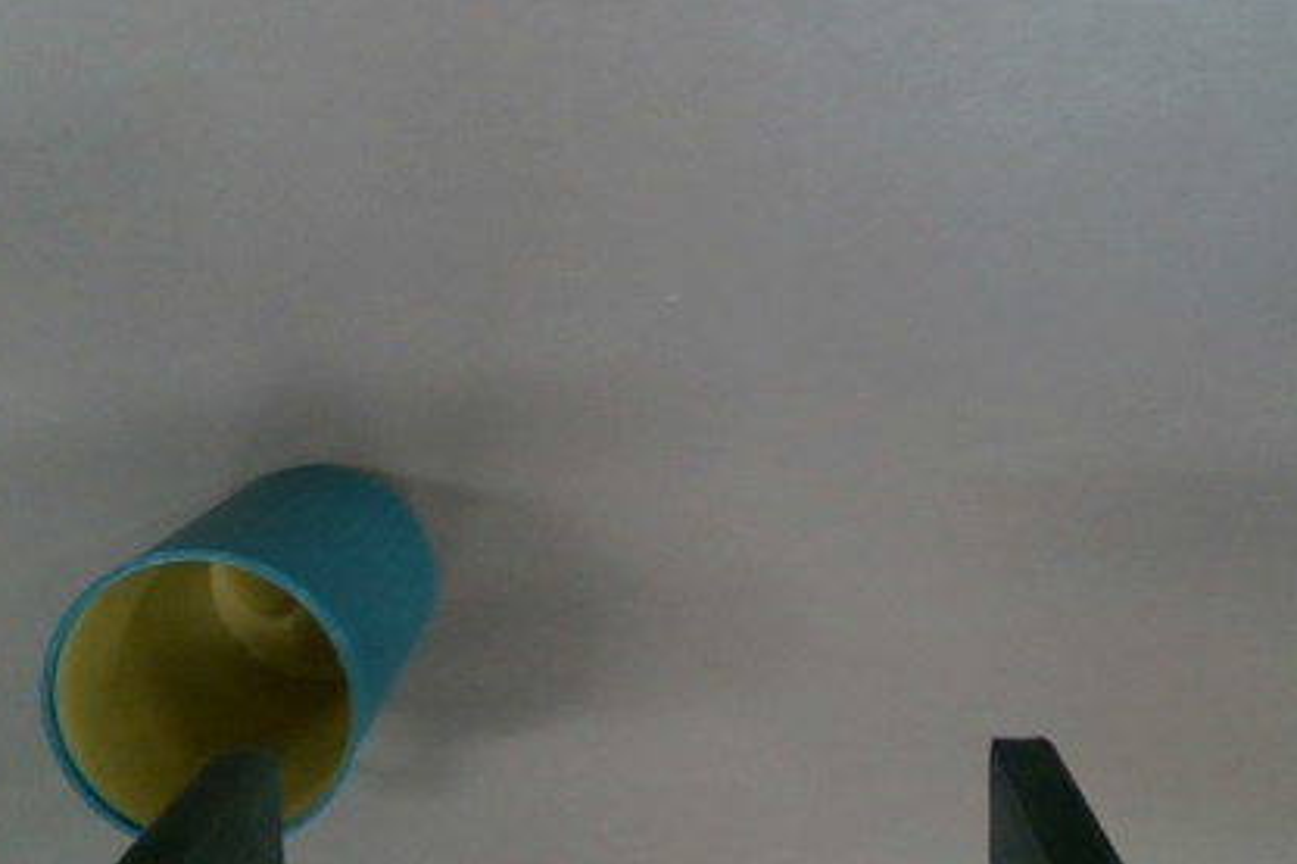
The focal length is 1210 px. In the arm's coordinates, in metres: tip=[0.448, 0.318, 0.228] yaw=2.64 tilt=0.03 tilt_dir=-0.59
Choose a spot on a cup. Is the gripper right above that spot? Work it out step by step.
Cup: pixel (266, 628)
Spot straight below the gripper: (695, 431)
Error right in the image ≈ -0.138 m
Error up in the image ≈ -0.062 m
Image right, in the arm's axes = (cos(yaw), sin(yaw)) = (cos(2.64), sin(2.64)) = (-0.877, 0.481)
Image up, in the arm's axes = (-sin(yaw), cos(yaw)) = (-0.481, -0.877)
Move = error right · image right + error up · image up = -0.138 · (-0.877, 0.481) + (-0.062) · (-0.481, -0.877) = (0.151, -0.012) m
Goal = tip + move = (0.448, 0.318) + (0.151, -0.012) = (0.599, 0.306) m
Distance to move = √(0.151² + (-0.012)²) = 0.151 m
Lined up (within 0.02 m)? 0.151 ≥ 0.02, so no
